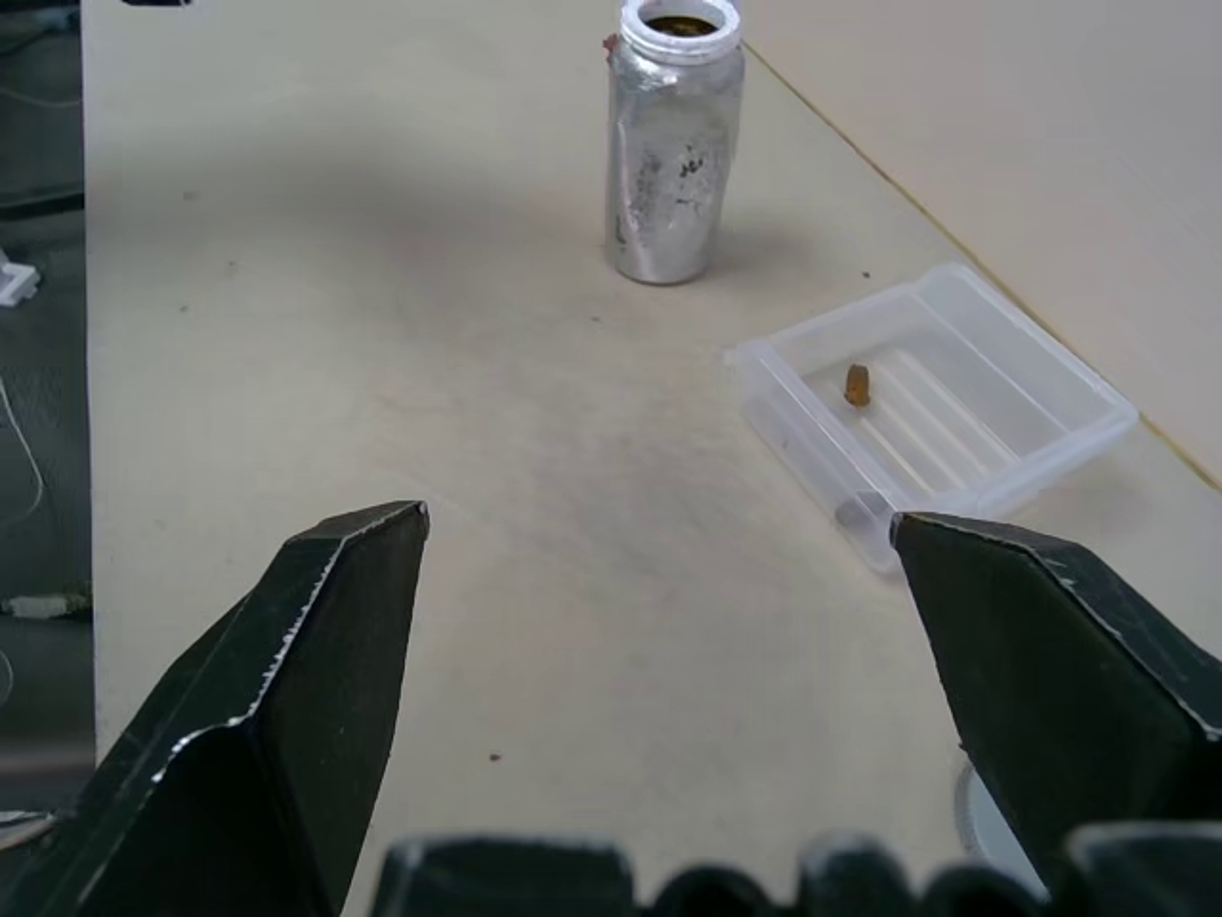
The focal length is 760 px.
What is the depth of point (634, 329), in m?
0.335
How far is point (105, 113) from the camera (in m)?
0.421
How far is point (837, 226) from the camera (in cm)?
38.5
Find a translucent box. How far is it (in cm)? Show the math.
Pixel: (982, 411)
Edges: (791, 469), (1056, 342)
Span in the image = sqrt((1056 - 791)**2 + (469 - 342)**2) = 294 px
True span ~ 11.7 cm
Depth = focal length * true span / span in the image = 760 * 11.7 / 294 = 30.2 cm
